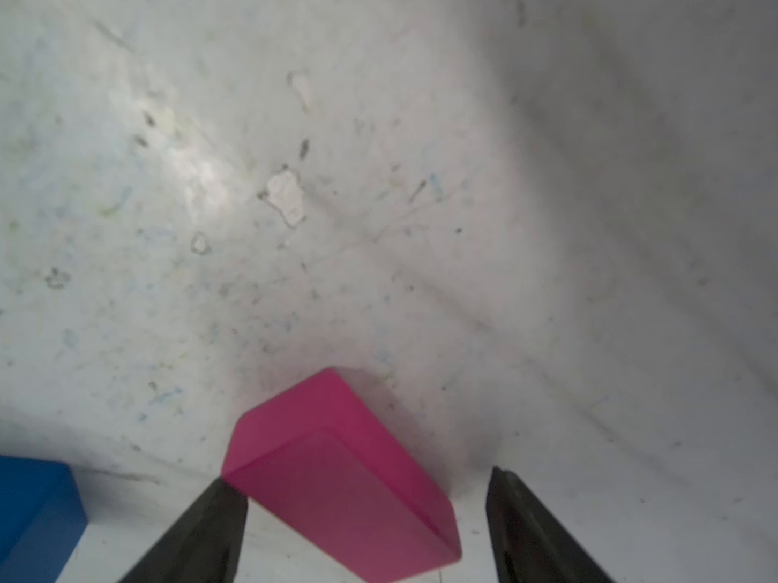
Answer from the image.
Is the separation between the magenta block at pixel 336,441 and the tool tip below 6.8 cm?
Yes.

